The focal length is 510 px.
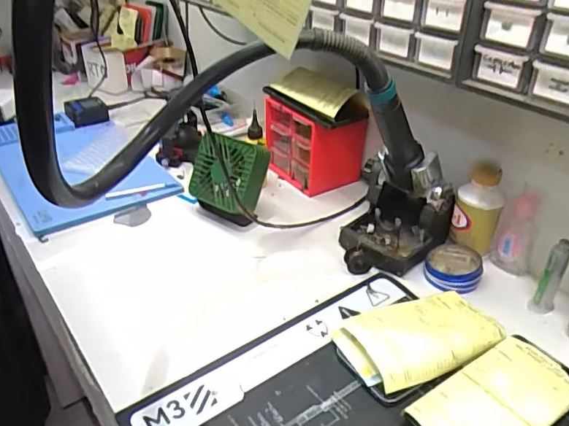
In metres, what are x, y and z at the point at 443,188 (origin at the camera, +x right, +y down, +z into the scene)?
(0.186, -0.029, 0.604)

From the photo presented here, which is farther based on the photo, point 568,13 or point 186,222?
point 186,222

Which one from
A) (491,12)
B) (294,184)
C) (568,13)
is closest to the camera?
(568,13)

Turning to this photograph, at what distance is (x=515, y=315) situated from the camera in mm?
553

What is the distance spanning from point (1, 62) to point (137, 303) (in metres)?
0.693

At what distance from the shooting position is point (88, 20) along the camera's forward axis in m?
0.986

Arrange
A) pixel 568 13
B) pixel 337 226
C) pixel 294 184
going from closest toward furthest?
pixel 568 13, pixel 337 226, pixel 294 184

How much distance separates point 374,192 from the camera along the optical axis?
665mm

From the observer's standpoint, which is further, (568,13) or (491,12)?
(491,12)

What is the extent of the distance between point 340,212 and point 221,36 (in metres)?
0.337

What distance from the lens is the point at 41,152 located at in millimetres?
268

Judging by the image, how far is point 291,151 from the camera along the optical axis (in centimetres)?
75.3

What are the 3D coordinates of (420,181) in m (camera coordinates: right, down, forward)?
(0.161, -0.038, 0.613)

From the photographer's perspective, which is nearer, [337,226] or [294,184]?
[337,226]

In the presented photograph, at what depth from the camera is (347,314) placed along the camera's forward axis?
0.545m

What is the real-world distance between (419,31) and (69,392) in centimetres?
119.5

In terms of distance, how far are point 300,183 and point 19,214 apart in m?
0.389

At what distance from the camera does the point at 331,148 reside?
708 mm

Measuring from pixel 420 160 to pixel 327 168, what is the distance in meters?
0.187

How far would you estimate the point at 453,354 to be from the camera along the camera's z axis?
48.4 centimetres

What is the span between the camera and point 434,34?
47.9 cm

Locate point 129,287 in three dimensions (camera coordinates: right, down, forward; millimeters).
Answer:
(-221, 107, 718)

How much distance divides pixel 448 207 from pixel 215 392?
0.350 meters
